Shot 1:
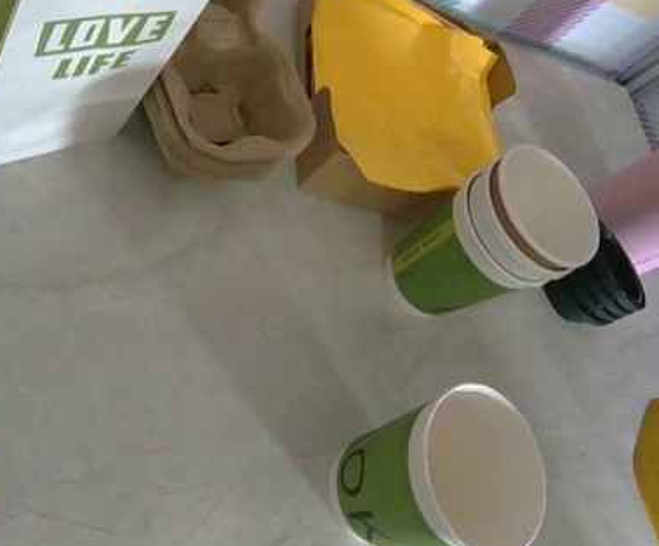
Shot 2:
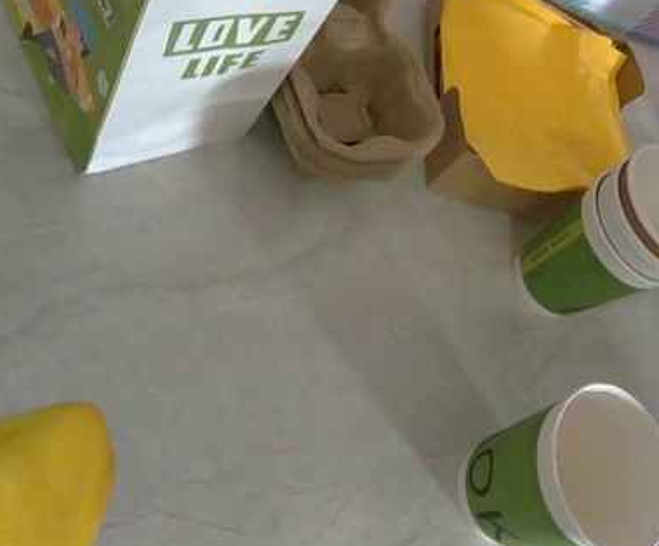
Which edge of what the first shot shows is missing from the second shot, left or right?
Right
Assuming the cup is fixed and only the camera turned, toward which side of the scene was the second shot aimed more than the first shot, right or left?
Left
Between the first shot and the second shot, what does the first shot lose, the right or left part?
Left
